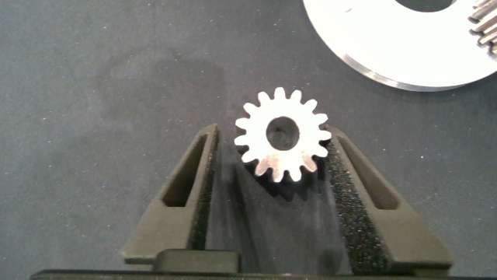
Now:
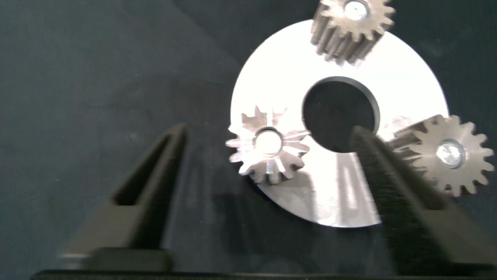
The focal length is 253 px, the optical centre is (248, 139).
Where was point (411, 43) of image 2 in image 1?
out of view
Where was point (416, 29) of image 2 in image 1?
out of view
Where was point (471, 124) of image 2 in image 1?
out of view
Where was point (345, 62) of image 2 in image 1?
out of view
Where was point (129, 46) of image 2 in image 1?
out of view
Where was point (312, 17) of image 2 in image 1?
out of view
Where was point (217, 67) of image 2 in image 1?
out of view
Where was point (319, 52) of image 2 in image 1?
out of view
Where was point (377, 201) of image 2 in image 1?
on the gripper
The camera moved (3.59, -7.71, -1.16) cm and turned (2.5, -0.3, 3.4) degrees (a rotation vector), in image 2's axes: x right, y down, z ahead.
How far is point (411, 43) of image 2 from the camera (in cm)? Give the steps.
Match in image 1: out of view, so can't triangulate
Depth ≈ 18.3 cm
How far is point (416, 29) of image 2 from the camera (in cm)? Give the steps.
Match in image 1: out of view, so can't triangulate
Depth ≈ 18.6 cm
